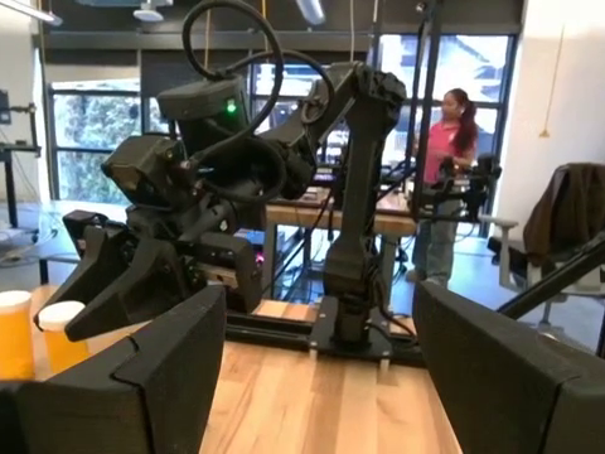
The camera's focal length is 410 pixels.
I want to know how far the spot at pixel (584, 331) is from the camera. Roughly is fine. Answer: Close to 2.58 metres.
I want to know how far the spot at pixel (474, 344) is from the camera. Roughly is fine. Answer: Close to 0.08 metres.
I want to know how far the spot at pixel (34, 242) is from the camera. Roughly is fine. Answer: Close to 3.66 metres.
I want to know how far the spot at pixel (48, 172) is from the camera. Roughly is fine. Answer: Close to 4.66 metres.
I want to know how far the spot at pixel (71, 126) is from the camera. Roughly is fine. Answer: Close to 4.61 metres.
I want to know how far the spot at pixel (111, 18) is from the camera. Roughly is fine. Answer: Close to 4.37 metres.
